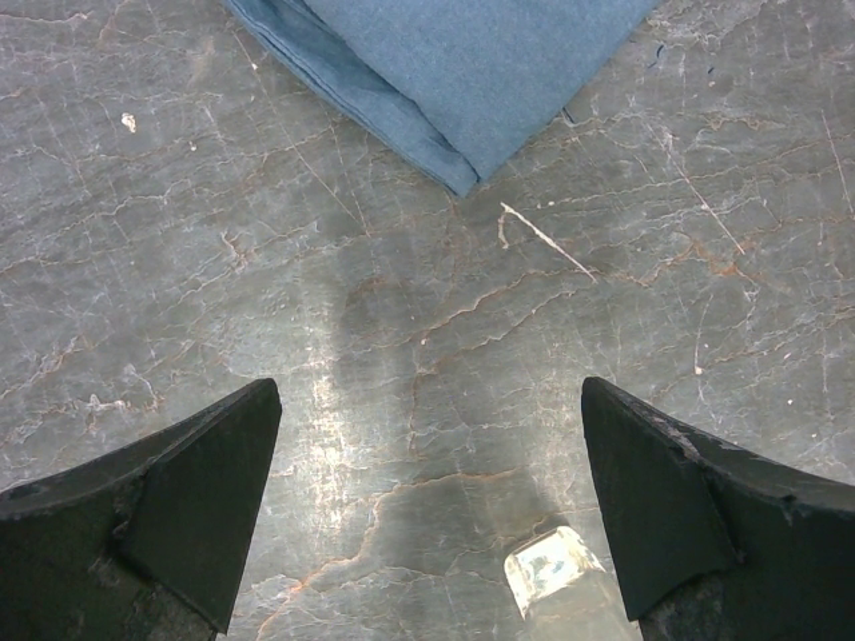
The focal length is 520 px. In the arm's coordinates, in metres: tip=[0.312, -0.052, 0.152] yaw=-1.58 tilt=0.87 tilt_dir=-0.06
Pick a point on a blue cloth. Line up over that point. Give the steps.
Blue cloth: pixel (452, 80)
Where the gripper would land: (414, 351)
Error right in the image ≈ 0.018 m
Error up in the image ≈ 0.132 m
Image right, in the arm's axes = (cos(yaw), sin(yaw)) = (cos(-1.58), sin(-1.58)) = (-0.009, -1.000)
Image up, in the arm's axes = (-sin(yaw), cos(yaw)) = (1.000, -0.009)
Move = error right × image right + error up × image up = 0.018 × (-0.009, -1.000) + 0.132 × (1.000, -0.009) = (0.132, -0.019) m
Target = tip + move = (0.312, -0.052) + (0.132, -0.019) = (0.444, -0.071) m
Length of the move = √(0.132² + (-0.019)²) = 0.133 m
Lined up to begin with (within 0.02 m)? 0.133 ≥ 0.02, so no
